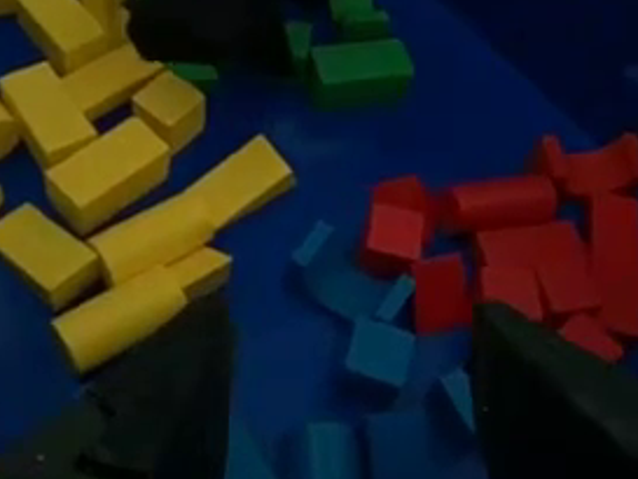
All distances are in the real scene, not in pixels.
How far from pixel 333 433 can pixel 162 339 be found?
0.28m

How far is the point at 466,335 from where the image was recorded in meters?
0.41

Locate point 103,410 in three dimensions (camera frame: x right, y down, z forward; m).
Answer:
(-0.020, 0.016, 0.071)

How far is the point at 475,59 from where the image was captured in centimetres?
51.2

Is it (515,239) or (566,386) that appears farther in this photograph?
(515,239)

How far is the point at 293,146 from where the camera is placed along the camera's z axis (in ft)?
1.48

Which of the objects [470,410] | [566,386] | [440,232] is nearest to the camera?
[566,386]

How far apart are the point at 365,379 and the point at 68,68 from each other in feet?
0.79

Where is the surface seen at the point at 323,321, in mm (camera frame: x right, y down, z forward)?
(2, 42, 399)

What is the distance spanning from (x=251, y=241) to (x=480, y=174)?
15.1 centimetres

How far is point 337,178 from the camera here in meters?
0.45

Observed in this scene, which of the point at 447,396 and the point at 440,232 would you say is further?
the point at 440,232

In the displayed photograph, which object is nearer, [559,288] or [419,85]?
[559,288]

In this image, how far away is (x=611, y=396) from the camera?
0.08 meters

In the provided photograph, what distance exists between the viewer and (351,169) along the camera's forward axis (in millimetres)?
451

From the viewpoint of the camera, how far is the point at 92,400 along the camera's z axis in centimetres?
7.1

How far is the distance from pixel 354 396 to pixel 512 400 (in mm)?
296

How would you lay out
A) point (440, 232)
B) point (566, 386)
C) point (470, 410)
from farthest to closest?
point (440, 232) > point (470, 410) > point (566, 386)

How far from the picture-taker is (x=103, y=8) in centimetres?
42.4

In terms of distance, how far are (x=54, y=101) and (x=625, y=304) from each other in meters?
0.33

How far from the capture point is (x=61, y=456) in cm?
6.2

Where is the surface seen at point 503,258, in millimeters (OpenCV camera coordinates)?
(99, 10, 416)

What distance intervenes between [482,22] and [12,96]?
308 millimetres
